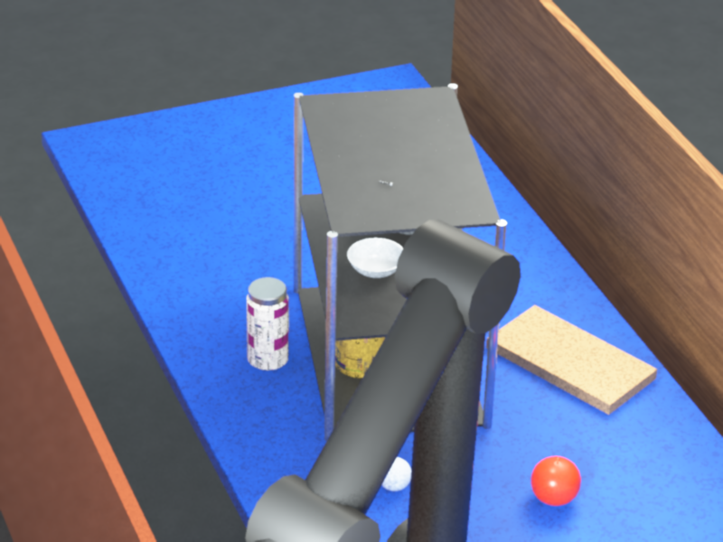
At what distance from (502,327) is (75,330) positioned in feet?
4.486

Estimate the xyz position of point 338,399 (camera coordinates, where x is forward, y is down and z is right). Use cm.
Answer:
(342.1, 20.2, -3.6)

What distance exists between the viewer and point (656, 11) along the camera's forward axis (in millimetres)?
5840

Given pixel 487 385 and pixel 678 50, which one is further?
pixel 678 50

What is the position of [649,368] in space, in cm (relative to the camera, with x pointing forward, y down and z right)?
(347.8, 15.5, 46.0)

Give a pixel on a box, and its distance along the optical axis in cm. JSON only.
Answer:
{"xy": [573, 359], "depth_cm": 349.1}

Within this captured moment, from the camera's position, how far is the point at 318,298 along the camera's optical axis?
3638 millimetres

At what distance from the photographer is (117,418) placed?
4.398 meters

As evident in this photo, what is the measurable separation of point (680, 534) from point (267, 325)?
72.4 cm

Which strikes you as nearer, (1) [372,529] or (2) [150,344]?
(1) [372,529]

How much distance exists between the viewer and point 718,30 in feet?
18.904

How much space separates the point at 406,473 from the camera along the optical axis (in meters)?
3.230

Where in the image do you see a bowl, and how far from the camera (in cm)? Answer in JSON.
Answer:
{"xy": [374, 256], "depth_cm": 340.2}

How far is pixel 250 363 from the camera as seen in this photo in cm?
348.8

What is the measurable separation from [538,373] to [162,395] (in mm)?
1201

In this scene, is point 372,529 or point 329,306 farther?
point 329,306

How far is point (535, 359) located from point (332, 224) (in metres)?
0.514

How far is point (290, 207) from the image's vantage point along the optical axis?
386.9cm

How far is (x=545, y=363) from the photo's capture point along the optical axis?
11.423 ft
